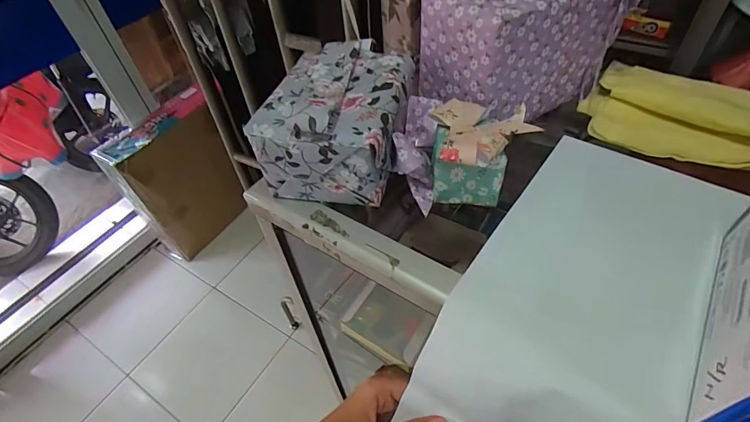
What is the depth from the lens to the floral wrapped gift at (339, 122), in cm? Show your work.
Opposite edges: (244, 126), (403, 126)
Real size parallel to the image plane: about 15.7 cm
Size in the image = 403 - 244 = 159 px
Focal length: about 410 px
Distance from the camera = focal length * real size / size in the image = 410 * 15.7 / 159 = 40.5 cm
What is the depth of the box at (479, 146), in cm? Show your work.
Opposite edges: (435, 130), (542, 130)
Real size parallel to the image plane: about 9.4 cm
Size in the image = 542 - 435 = 107 px
Distance from the camera = focal length * real size / size in the image = 410 * 9.4 / 107 = 36.0 cm
